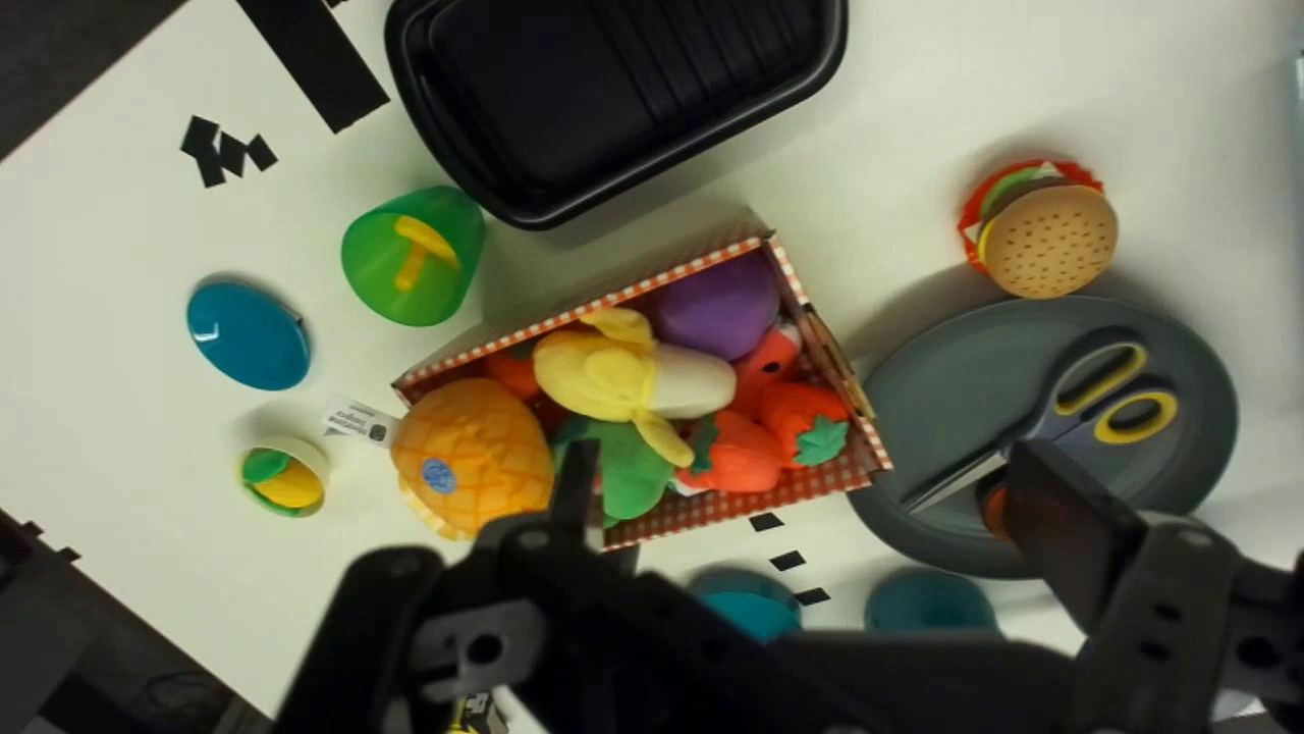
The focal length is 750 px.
Moving the black tray seen at (540, 93) horizontally to reach the brown box seen at (808, 484): right or left? -> right
Down or up in the picture: which way must the black tray seen at (540, 93) go to end up at the green cup seen at (372, 268)? -> down
Which side of the blue lid seen at (247, 336) is the black tray seen at (540, 93) on in the image, left or right? -> right
Going by the image alone, is the green cup seen at (372, 268) on the right or the left of the grey plate seen at (937, 378)? -> left
Given a maximum jaw aperture of 0.16 m, is the green cup seen at (372, 268) too wide to be grasped between the jaws? -> no
Picture-wise, does getting the black tray seen at (540, 93) to the grey plate seen at (937, 378) require moving it down or up? -> down
To get to the blue lid seen at (247, 336), does the black tray seen at (540, 93) need to travel up or down in the frame? -> down
